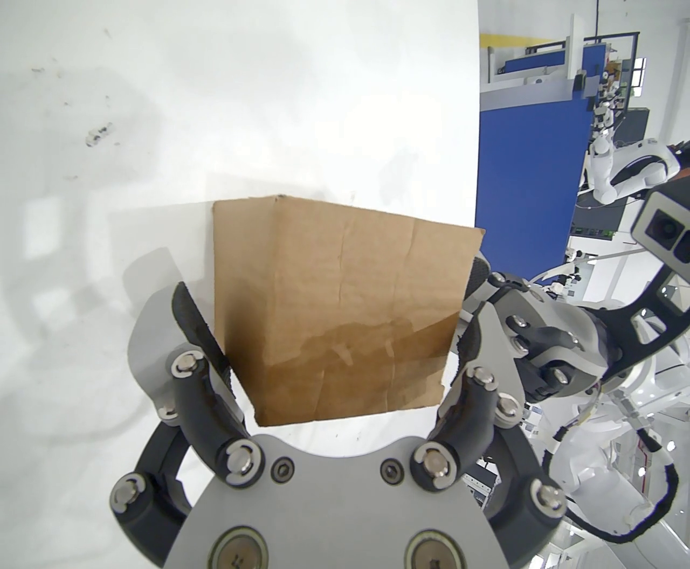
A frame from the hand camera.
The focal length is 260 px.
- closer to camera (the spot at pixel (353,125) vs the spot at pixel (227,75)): the spot at pixel (227,75)
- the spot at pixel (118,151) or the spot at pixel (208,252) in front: the spot at pixel (118,151)
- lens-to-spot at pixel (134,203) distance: 0.11 m
